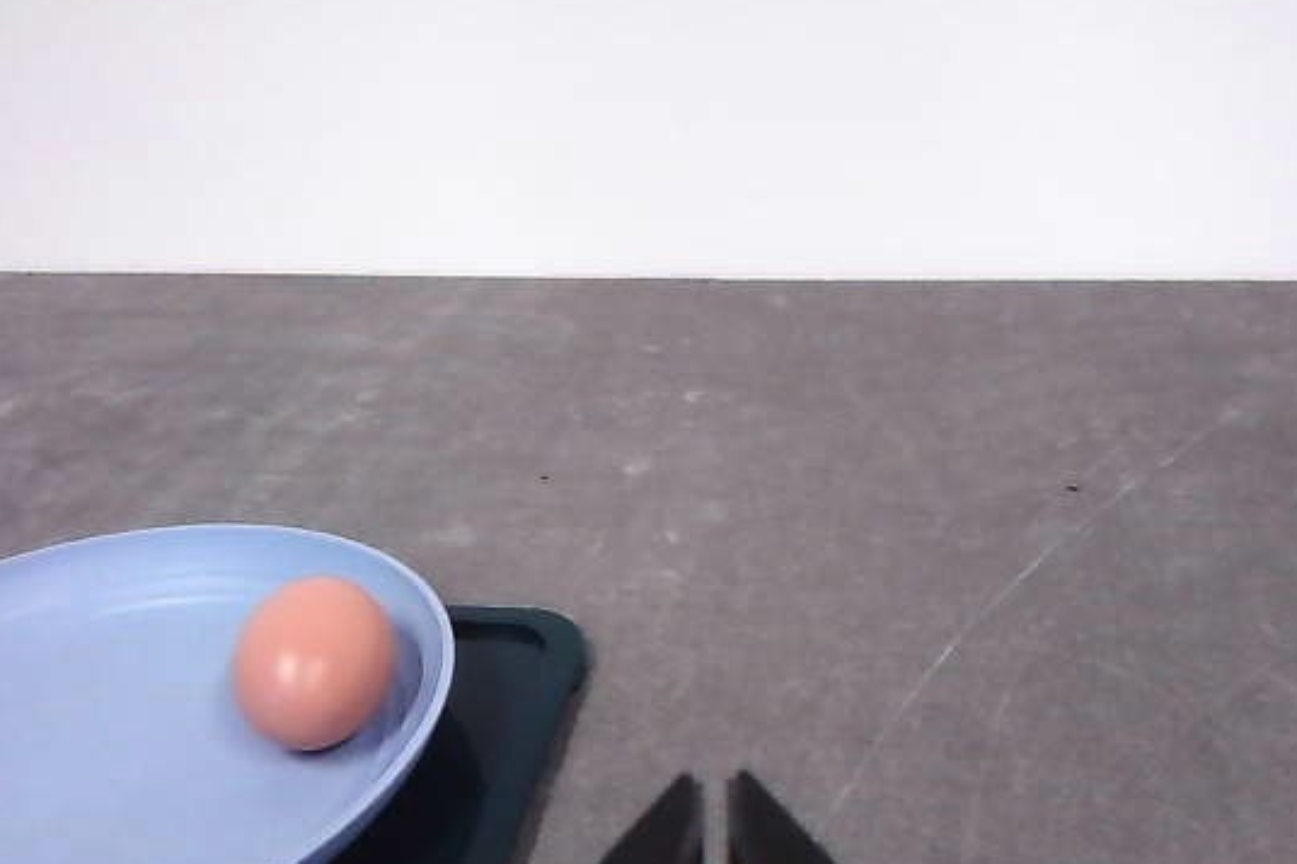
To pick up the pinkish-brown egg, how wide is it across? Report lengths in millimeters. Answer: 43 mm.
Tell me the distance from the viewpoint to the pinkish-brown egg. Report lengths in millimeters. Answer: 296 mm.
